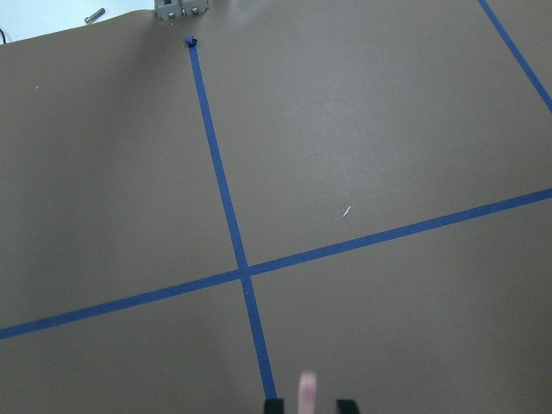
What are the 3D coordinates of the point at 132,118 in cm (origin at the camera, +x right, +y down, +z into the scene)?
(-17.8, -10.7, 49.1)

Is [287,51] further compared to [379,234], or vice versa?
[287,51]

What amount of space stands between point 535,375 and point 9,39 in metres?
0.905

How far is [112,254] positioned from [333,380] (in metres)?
0.254

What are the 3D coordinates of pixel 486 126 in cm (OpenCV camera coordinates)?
(24.1, -9.2, 46.0)

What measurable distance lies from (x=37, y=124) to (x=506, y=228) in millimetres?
554

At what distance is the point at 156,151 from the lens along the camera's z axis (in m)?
0.469

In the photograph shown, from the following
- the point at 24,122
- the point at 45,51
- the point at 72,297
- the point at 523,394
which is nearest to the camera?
the point at 523,394

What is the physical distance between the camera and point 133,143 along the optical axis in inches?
18.72

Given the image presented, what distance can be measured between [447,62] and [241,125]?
0.892 ft

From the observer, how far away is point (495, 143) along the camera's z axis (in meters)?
0.450

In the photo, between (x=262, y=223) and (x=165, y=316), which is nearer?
(x=165, y=316)

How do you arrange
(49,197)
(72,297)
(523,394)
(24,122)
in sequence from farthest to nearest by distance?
(24,122)
(49,197)
(72,297)
(523,394)

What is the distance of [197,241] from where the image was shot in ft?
1.377

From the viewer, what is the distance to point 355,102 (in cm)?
48.4

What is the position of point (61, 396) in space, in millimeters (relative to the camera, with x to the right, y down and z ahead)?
(-197, 174, 363)

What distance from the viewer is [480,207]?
41.9 cm

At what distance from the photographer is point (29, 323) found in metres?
0.393

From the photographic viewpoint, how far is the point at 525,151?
1.455 feet

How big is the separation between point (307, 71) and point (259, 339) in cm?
33.0

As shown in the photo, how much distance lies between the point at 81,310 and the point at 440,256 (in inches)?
14.24

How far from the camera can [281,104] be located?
488 millimetres
